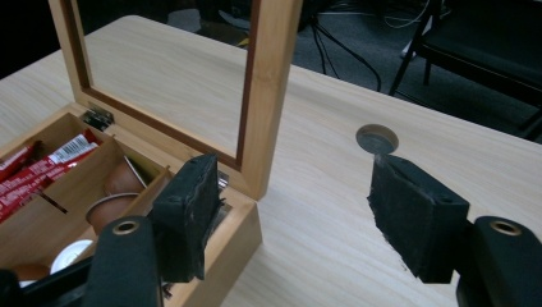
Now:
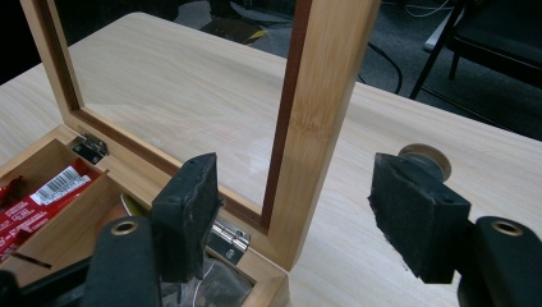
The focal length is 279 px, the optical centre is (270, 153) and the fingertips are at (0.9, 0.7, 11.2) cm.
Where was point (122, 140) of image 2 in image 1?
[127, 110]
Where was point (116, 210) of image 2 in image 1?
[121, 168]
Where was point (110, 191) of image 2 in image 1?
[115, 154]
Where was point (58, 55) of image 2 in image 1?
[75, 42]
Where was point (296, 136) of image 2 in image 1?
[256, 86]
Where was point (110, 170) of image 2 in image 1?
[116, 135]
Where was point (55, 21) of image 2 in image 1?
[75, 14]
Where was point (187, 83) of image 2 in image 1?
[178, 76]
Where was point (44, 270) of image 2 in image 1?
[60, 216]
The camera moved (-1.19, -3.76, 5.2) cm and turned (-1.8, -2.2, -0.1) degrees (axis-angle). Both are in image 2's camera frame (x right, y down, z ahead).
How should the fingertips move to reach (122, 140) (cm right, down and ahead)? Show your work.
In image 1: (127, 110)
Lens distortion: small
With the camera's turn undone = (127, 110) rotated by (1.8, 2.2, 0.1) degrees = (140, 102)
Parallax in y = 102 − 140 = -38 px
Pixels from centre = 102 − 153 = -51 px
Depth = (focal length × move down − pixels from centre × move ahead) / parallax = (279 × (-3.76) − (-51) × 5.2) / (-38) = (-1049.04 − (-265.2)) / (-38) = -783.84 / (-38) = 20.6 cm
Right of the camera = (x − centre x) × depth / focal length = (122 − 270) × 20.6 / 279 = -10.9 cm
Down from the camera = (y − centre y) × depth / focal length = (140 − 153) × 20.6 / 279 = -1.0 cm
From the fingertips = (right, down, depth) − fingertips = (-10.9, -1.0, 20.6) − (0.9, 0.7, 11.2) = (-11.8, -1.7, 9.4) cm
Between the fingers? no
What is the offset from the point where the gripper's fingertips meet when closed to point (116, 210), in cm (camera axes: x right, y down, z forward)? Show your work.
In image 1: (121, 168)
Lens distortion: small
With the camera's turn undone = (121, 168) rotated by (1.8, 2.2, 0.1) degrees = (135, 159)
Parallax in y = 159 − 210 = -51 px
Pixels from centre = 159 − 153 = 6 px
Depth = (focal length × move down − pixels from centre × move ahead) / parallax = (279 × (-3.76) − 6 × 5.2) / (-51) = (-1049.04 − 31.2) / (-51) = -1080.24 / (-51) = 21.2 cm
Right of the camera = (x − centre x) × depth / focal length = (116 − 270) × 21.2 / 279 = -11.7 cm
Down from the camera = (y − centre y) × depth / focal length = (210 − 153) × 21.2 / 279 = 4.3 cm
From the fingertips = (right, down, depth) − fingertips = (-11.7, 4.3, 21.2) − (0.9, 0.7, 11.2) = (-12.6, 3.6, 10.0) cm
Between the fingers? no
